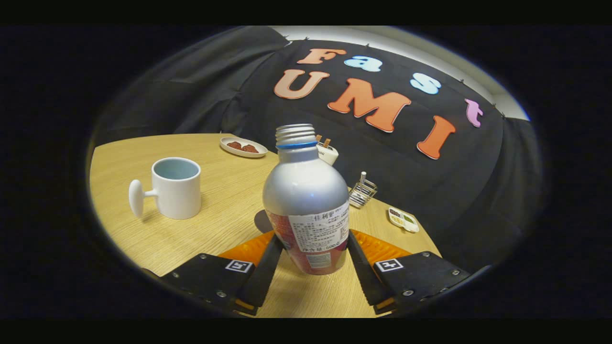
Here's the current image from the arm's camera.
> the depth at the silver bottle, in centimetres?
10
> From where this photo was taken, how far away is the white mug, in centimetres?
19
> What would you say the width of the silver bottle is, in centimetres?
6
